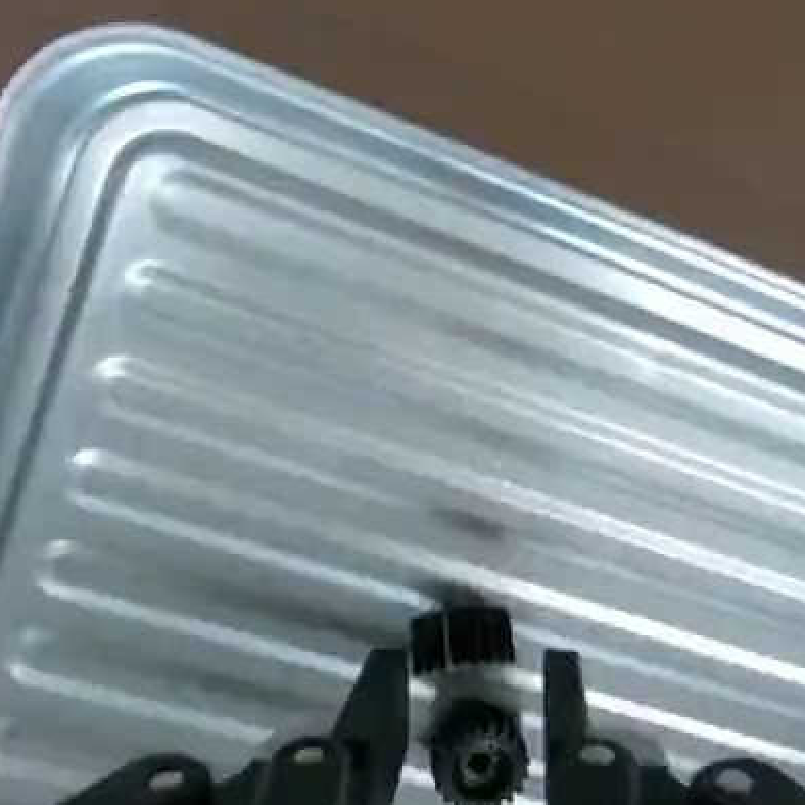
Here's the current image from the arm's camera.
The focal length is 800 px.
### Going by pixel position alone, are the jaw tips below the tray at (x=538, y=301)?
yes

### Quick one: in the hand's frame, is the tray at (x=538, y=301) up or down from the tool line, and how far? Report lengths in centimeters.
up by 7.7 centimetres

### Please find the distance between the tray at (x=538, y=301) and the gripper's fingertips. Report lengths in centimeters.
~8.1 centimetres

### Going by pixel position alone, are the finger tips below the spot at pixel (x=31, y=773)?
no

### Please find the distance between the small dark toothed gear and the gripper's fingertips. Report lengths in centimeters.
~2.7 centimetres

